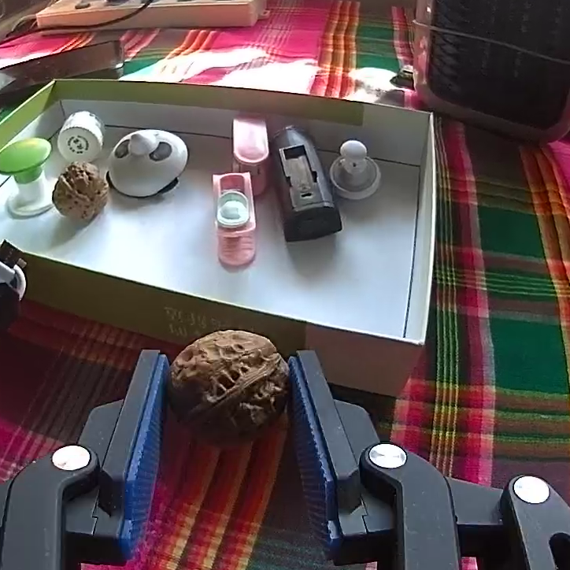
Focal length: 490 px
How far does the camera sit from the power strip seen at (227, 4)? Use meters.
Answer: Looks like 0.429 meters.
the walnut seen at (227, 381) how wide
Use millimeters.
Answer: Around 28 millimeters, I'd say.
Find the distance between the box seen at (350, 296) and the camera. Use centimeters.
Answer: Maybe 19.7 centimeters.
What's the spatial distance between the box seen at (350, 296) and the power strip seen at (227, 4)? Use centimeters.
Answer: About 34.6 centimeters, straight-line.
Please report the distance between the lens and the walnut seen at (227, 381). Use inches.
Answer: Roughly 4.2 inches from the viewpoint.
